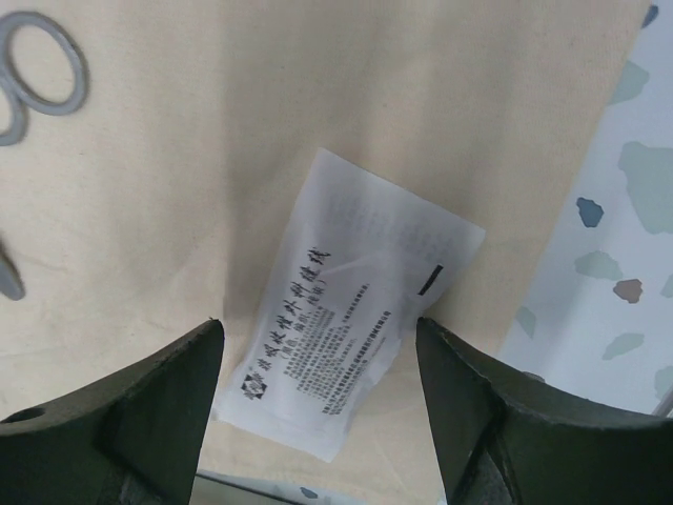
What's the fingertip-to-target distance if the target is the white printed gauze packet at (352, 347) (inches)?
0.8
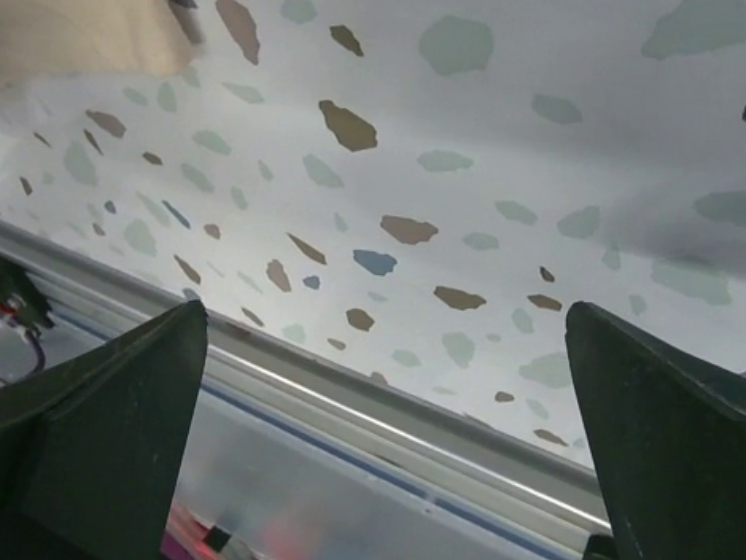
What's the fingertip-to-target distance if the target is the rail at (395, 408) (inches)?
6.8
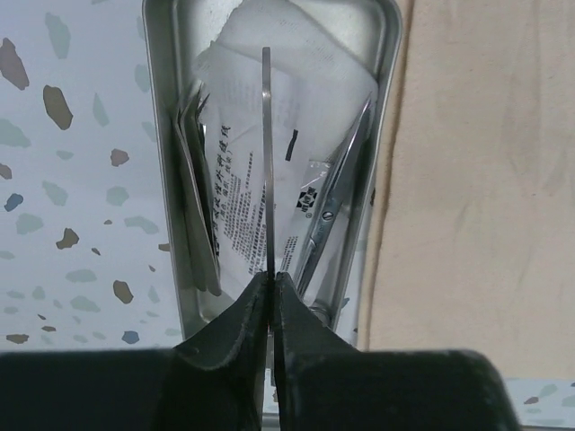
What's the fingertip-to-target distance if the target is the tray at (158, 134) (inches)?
3.1
